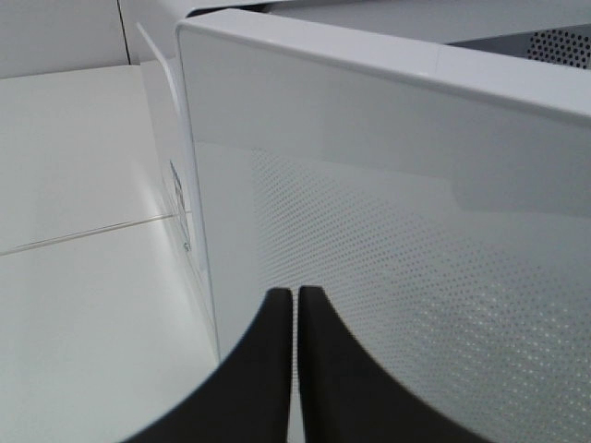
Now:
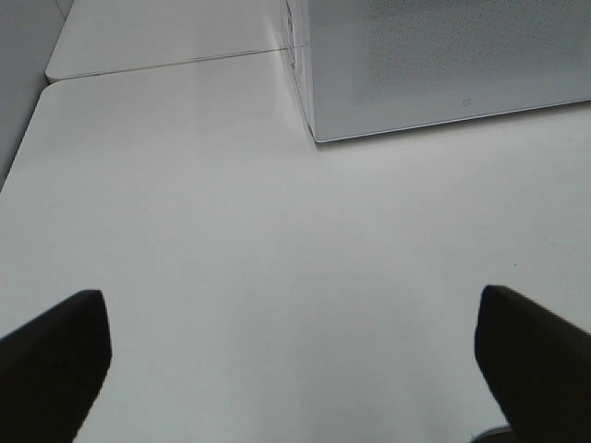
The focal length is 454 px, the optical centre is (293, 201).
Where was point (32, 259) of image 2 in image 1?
out of view
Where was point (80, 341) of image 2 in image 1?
on the gripper
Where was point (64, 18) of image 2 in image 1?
out of view
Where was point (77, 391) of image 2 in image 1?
on the gripper
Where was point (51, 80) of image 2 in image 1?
out of view
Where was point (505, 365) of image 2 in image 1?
on the gripper
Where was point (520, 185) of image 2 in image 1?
out of view
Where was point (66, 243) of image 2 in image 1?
out of view
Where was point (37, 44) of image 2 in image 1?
out of view
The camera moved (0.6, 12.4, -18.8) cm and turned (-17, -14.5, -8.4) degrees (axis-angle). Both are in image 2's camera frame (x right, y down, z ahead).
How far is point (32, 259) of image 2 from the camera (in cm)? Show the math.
Match in image 1: out of view, so can't triangulate
Depth ≈ 45.3 cm
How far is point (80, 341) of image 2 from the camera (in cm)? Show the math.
Match in image 1: it moves with the camera, so can't triangulate
Depth ≈ 10.5 cm
